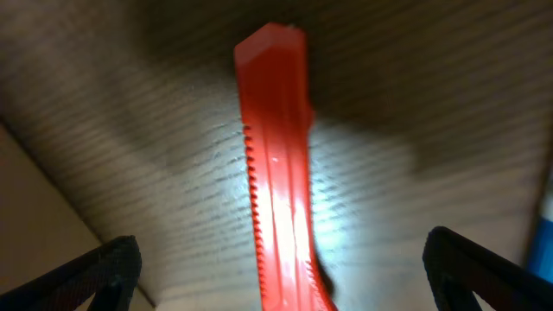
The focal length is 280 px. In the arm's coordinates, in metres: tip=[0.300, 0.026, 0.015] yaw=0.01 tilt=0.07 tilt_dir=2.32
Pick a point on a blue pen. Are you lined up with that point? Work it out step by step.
Blue pen: pixel (537, 266)
Spot straight below the gripper: (276, 221)
Error right in the image ≈ 0.114 m
Error up in the image ≈ -0.022 m
Image right, in the arm's axes = (cos(yaw), sin(yaw)) = (cos(0.01), sin(0.01)) = (1.000, 0.010)
Image up, in the arm's axes = (-sin(yaw), cos(yaw)) = (-0.010, 1.000)
Move = error right × image right + error up × image up = 0.114 × (1.000, 0.010) + (-0.022) × (-0.010, 1.000) = (0.114, -0.021) m
New position = tip + move = (0.300, 0.026) + (0.114, -0.021) = (0.414, 0.005) m
Distance to move = √(0.114² + (-0.021)²) = 0.116 m
Lined up (within 0.02 m)? 0.116 ≥ 0.02, so no
